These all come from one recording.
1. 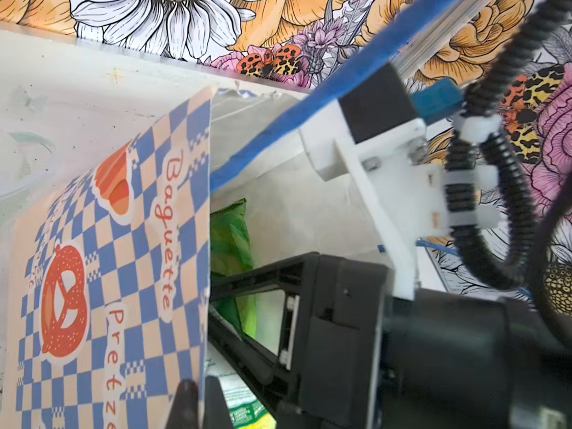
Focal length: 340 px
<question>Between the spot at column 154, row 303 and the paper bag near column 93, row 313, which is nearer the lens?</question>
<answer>the spot at column 154, row 303</answer>
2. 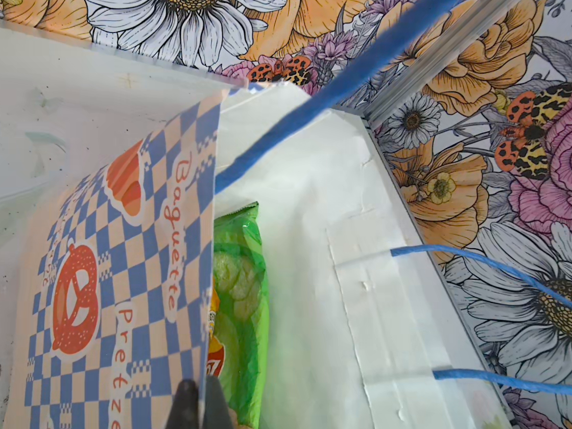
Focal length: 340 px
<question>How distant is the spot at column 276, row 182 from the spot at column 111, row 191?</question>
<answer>~18.6cm</answer>
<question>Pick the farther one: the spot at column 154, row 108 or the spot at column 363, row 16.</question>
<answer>the spot at column 363, row 16</answer>
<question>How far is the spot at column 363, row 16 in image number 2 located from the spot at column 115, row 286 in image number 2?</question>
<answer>~73.3cm</answer>
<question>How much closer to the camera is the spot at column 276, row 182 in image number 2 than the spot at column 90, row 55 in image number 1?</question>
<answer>18.4cm</answer>
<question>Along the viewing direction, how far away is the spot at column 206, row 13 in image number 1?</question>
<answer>~58.3cm</answer>
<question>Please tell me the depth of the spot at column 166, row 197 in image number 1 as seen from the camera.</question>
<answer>~10.9cm</answer>
